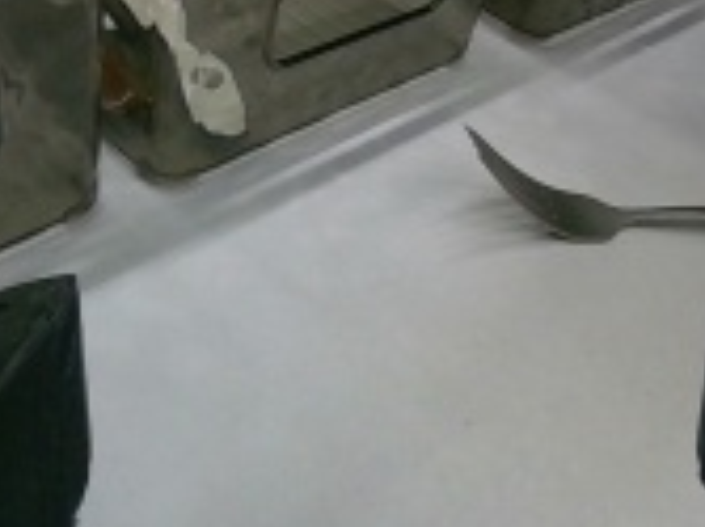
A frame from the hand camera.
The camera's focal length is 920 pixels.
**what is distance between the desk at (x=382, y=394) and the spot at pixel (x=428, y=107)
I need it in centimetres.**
Approximately 13.2 cm

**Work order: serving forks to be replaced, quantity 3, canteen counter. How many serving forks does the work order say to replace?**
The work order says to replace 3 serving forks.

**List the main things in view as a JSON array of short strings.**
["metal fork", "white surface", "grey containers", "pale object with a hole in it", "dark gripper fingers"]

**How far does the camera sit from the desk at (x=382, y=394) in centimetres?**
Approximately 22.8 cm

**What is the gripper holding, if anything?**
The gripper isn't holding anything.

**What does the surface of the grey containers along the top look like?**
It looks dull and mottled, with uneven darker and lighter patches.

